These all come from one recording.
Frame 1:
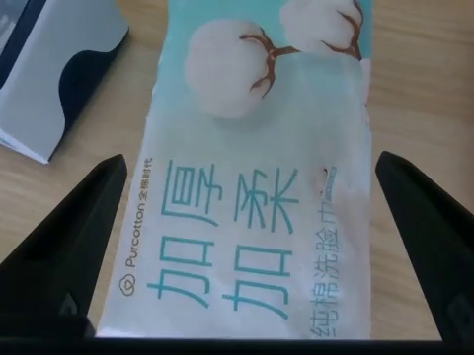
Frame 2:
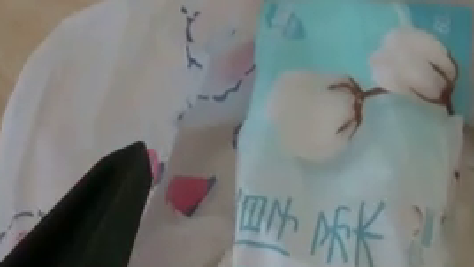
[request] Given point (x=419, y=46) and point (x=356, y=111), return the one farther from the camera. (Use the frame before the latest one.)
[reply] I'd go with point (x=419, y=46).
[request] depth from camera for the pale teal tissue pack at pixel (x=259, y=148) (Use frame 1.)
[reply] About 13.5 cm.
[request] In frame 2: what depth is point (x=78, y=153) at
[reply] The camera is 21.6 cm from point (x=78, y=153).
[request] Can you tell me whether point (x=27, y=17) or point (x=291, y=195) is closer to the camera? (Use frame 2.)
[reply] Point (x=291, y=195) is nearer.
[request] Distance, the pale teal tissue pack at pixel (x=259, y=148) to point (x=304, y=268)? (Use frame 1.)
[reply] Estimated: 5.1 cm.
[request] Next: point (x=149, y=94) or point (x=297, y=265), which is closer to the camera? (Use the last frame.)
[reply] Point (x=297, y=265) is in front.
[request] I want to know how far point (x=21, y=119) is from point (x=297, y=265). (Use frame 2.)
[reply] It's about 11.3 cm.
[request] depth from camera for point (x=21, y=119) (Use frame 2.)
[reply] I'd say 22.0 cm.
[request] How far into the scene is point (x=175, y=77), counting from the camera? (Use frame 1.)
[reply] 14.9 cm.
